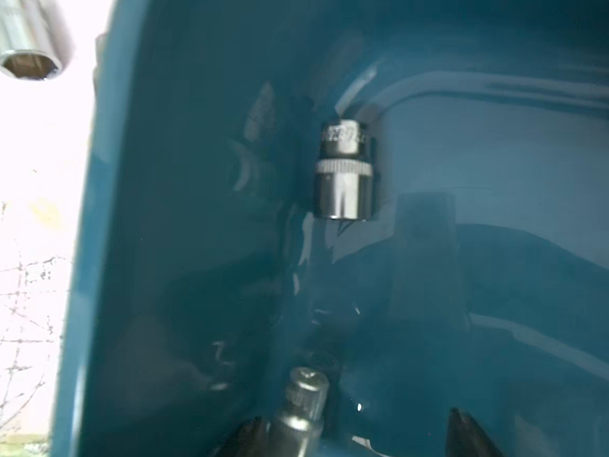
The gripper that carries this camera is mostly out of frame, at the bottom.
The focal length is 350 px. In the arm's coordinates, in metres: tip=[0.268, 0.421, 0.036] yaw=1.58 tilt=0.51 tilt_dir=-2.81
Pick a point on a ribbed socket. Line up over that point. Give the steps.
Ribbed socket: pixel (344, 171)
Where the gripper would land: (363, 408)
Gap right in the picture ≈ -0.002 m
Gap up in the picture ≈ 0.067 m
Picture right, in the arm's axes = (cos(yaw), sin(yaw)) = (cos(1.58), sin(1.58)) = (-0.009, 1.000)
Picture up, in the arm's axes = (-sin(yaw), cos(yaw)) = (-1.000, -0.009)
Move = gap right · picture right + gap up · picture up = -0.002 · (-0.009, 1.000) + 0.067 · (-1.000, -0.009) = (-0.067, -0.003) m
New position = tip + move = (0.268, 0.421) + (-0.067, -0.003) = (0.201, 0.418) m
Distance to move = √((-0.067)² + (-0.003)²) = 0.067 m
Already lined up (within 0.02 m)? 0.067 ≥ 0.02, so no
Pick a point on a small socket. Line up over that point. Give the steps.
Small socket: pixel (300, 427)
Where the gripper would land: (363, 408)
Gap right in the picture ≈ -0.017 m
Gap up in the picture ≈ -0.002 m
Picture right, in the arm's axes = (cos(yaw), sin(yaw)) = (cos(1.58), sin(1.58)) = (-0.009, 1.000)
Picture up, in the arm's axes = (-sin(yaw), cos(yaw)) = (-1.000, -0.009)
Move = gap right · picture right + gap up · picture up = -0.017 · (-0.009, 1.000) + (-0.002) · (-1.000, -0.009) = (0.002, -0.017) m
New position = tip + move = (0.268, 0.421) + (0.002, -0.017) = (0.270, 0.404) m
Distance to move = √(0.002² + (-0.017)²) = 0.017 m
Already lined up (within 0.02 m)? 0.017 < 0.02, so yes
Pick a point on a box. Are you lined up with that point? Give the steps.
Box: pixel (181, 202)
Where the gripper would land: (363, 408)
Gap right in the picture ≈ -0.029 m
Gap up in the picture ≈ 0.056 m
Picture right, in the arm's axes = (cos(yaw), sin(yaw)) = (cos(1.58), sin(1.58)) = (-0.009, 1.000)
Picture up, in the arm's axes = (-sin(yaw), cos(yaw)) = (-1.000, -0.009)
Move = gap right · picture right + gap up · picture up = -0.029 · (-0.009, 1.000) + 0.056 · (-1.000, -0.009) = (-0.056, -0.030) m
New position = tip + move = (0.268, 0.421) + (-0.056, -0.030) = (0.212, 0.391) m
Distance to move = √((-0.056)² + (-0.030)²) = 0.064 m
Lined up (within 0.02 m)? 0.064 ≥ 0.02, so no
